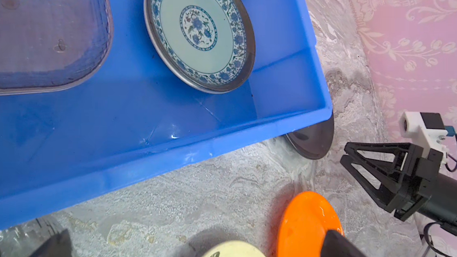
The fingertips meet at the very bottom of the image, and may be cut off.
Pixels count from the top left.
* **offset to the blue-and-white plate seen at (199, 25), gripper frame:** 0.4 centimetres right, 0.4 centimetres up and 25.8 centimetres forward
